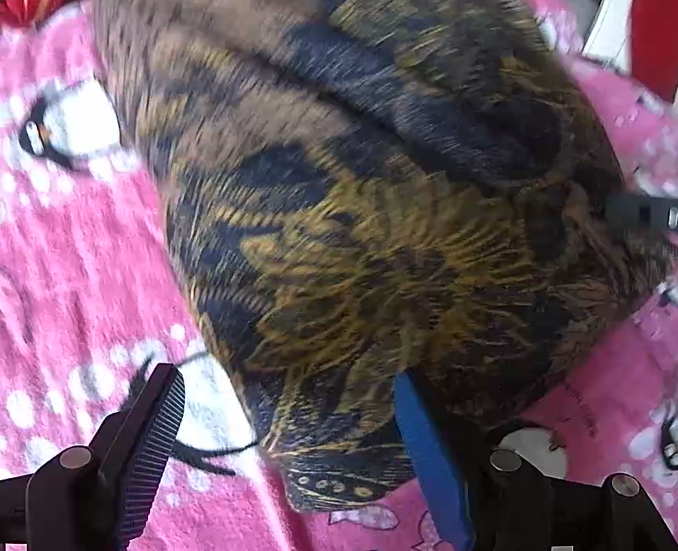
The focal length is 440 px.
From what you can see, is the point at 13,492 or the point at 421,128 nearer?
the point at 13,492

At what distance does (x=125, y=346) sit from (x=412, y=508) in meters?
0.127

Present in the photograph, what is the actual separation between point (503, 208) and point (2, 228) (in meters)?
0.208

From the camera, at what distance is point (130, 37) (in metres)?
0.138

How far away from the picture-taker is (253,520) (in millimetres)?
138

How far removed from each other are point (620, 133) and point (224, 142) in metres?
0.342

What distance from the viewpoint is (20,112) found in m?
0.160

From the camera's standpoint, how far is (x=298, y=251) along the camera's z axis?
0.421ft

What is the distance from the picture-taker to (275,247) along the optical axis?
5.02 inches

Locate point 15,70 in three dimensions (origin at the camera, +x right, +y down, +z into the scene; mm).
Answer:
(-170, -112, 168)

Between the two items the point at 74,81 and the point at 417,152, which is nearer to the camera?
the point at 417,152

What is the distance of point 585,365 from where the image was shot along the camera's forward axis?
19.2 cm

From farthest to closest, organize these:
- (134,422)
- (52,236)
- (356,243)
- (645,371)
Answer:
(645,371), (52,236), (356,243), (134,422)

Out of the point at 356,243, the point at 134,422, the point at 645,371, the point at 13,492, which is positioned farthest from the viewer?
the point at 645,371

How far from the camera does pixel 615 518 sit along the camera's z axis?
59mm

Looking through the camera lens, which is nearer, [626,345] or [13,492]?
[13,492]

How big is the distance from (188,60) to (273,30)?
1.29 inches

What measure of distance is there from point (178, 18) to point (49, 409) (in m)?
0.159

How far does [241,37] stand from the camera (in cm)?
13.7

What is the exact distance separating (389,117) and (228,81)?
0.056 m

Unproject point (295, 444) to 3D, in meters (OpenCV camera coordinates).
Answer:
(-0.012, 0.051, 0.124)

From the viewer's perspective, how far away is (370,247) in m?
0.133

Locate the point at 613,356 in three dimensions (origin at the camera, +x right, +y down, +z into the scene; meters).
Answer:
(0.148, 0.042, 0.198)
